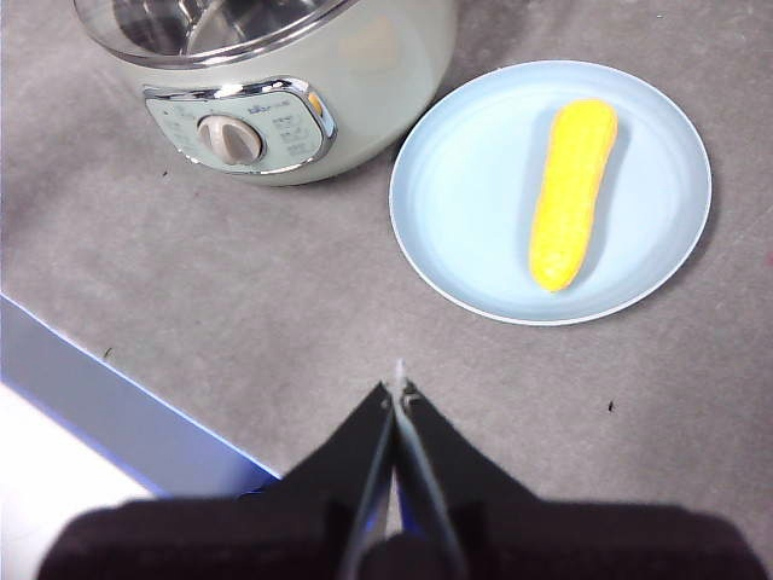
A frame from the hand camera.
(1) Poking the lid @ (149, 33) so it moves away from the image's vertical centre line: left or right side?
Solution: Right
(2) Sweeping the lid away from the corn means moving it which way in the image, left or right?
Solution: Left
